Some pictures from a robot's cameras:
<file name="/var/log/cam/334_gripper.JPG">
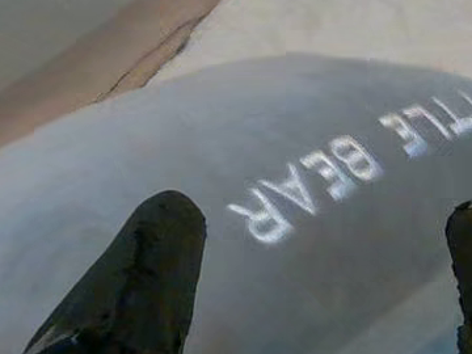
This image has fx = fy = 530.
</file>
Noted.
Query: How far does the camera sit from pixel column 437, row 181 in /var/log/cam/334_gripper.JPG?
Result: 8.3 inches
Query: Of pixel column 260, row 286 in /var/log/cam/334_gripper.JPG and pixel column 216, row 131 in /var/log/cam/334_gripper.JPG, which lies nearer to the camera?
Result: pixel column 260, row 286 in /var/log/cam/334_gripper.JPG
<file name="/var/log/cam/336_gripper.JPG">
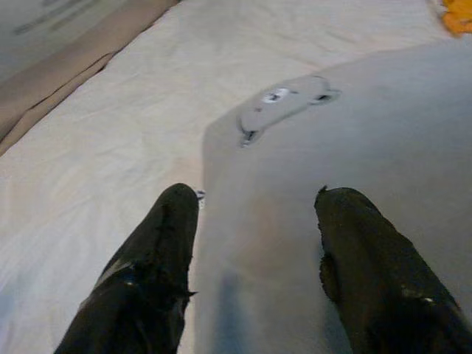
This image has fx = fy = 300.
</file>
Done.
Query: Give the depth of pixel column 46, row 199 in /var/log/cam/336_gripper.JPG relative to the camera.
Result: 15.2 inches
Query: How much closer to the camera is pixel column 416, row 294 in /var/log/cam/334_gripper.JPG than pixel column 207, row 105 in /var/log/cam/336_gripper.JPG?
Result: 11.2 inches
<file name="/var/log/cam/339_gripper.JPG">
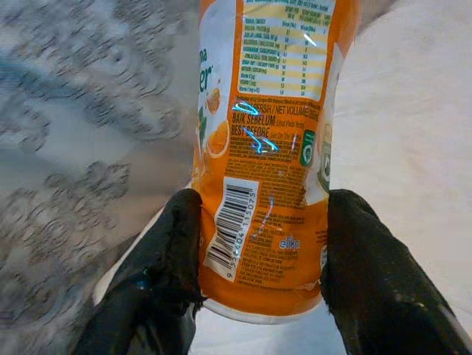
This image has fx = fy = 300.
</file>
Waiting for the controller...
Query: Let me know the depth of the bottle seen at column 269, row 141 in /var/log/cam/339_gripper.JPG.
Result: 3.3 inches
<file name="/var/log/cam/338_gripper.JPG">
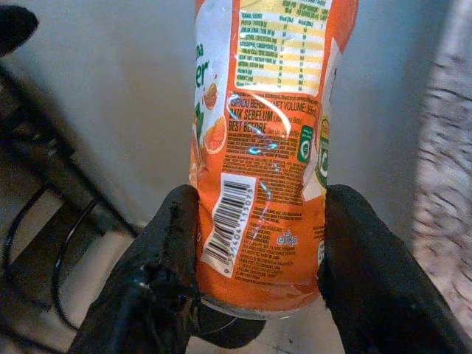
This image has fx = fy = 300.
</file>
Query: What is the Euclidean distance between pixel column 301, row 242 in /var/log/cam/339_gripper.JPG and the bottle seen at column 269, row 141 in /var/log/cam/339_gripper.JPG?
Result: 1.2 inches
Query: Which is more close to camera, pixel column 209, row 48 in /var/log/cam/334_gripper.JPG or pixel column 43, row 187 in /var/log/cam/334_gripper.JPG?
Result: pixel column 43, row 187 in /var/log/cam/334_gripper.JPG
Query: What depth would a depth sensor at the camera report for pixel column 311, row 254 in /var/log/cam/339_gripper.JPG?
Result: 3.3 inches
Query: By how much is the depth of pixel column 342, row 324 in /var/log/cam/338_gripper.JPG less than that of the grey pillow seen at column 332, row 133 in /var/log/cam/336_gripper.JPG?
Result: 3.8 inches
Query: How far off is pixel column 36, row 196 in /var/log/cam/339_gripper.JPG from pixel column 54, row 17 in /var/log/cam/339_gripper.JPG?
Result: 8.9 inches
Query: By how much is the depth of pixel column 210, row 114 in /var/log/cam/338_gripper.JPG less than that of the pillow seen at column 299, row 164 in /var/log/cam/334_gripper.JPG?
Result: 4.6 inches
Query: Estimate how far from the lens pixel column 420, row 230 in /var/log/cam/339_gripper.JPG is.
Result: 11.3 inches
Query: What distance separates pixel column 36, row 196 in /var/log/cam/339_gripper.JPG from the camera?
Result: 14.9 inches
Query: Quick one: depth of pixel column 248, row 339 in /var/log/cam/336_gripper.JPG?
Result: 5.0 inches
